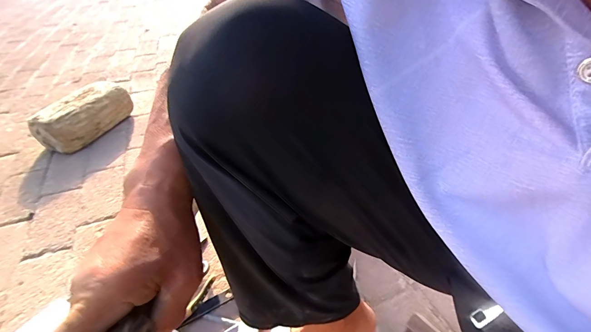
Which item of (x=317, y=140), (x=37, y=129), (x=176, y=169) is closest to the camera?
(x=317, y=140)

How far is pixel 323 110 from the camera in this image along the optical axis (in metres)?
0.22

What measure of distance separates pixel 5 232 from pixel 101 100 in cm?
44.1

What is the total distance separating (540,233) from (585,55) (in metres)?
0.09

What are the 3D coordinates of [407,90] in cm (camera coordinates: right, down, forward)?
(6.7, -4.6, 19.8)

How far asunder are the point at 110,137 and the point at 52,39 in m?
1.06

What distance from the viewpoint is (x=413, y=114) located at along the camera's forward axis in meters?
0.20

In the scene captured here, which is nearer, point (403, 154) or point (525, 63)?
point (525, 63)

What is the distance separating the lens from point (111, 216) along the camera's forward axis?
78.6 cm

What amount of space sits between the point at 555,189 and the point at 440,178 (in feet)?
0.19

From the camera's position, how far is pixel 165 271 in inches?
9.48

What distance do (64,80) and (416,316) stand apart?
4.933ft

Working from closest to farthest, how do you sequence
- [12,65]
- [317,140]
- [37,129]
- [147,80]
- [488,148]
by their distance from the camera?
[488,148] < [317,140] < [37,129] < [147,80] < [12,65]

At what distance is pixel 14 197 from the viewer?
0.83m

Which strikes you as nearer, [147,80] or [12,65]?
[147,80]

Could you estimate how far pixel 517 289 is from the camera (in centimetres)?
19.2

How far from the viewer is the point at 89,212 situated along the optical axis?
2.579ft

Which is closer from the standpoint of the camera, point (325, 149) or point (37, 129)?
point (325, 149)

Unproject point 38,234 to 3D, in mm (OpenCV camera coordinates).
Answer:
(-575, 154, 740)

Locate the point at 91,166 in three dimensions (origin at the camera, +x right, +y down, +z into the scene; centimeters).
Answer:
(-56.7, 0.1, 92.2)

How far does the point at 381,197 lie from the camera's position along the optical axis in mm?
239

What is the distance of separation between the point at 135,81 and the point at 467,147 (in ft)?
4.57

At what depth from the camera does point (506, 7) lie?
0.14m
